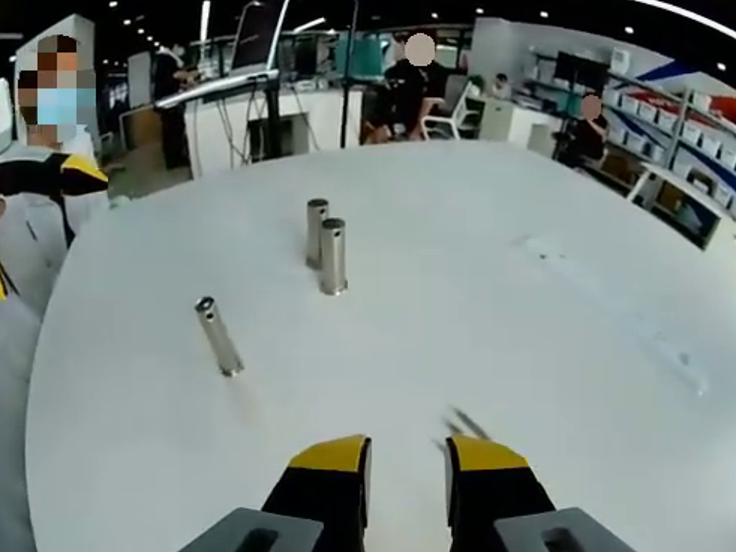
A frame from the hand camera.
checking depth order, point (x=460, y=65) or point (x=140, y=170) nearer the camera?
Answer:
Point (x=140, y=170).
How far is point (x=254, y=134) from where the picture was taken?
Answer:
1.9m.
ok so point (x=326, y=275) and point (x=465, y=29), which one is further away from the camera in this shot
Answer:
Point (x=465, y=29).
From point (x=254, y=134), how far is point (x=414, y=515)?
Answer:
2.2m.
